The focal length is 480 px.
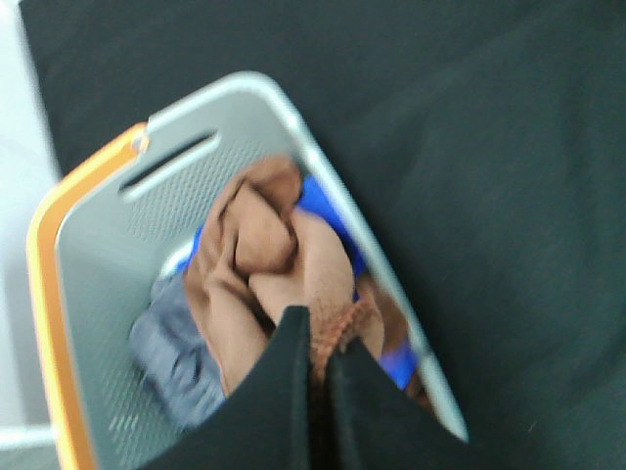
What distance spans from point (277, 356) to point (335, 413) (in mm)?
19

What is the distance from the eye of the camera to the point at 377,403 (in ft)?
0.25

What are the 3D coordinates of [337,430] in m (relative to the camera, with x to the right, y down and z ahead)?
(0.004, 0.031, 0.070)

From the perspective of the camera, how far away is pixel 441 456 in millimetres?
61

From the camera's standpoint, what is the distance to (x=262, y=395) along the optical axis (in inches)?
3.07

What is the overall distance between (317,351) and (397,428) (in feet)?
0.10

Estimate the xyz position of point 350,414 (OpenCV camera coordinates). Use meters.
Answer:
(0.006, 0.030, 0.072)

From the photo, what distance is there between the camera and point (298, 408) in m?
0.07

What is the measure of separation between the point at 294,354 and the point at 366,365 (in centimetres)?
1.3

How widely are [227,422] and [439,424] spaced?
3.1 cm

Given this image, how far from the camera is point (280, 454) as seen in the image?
0.200 feet

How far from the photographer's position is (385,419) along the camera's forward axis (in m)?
0.07

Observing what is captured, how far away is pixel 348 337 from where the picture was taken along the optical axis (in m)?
0.10

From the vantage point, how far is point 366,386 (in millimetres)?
81
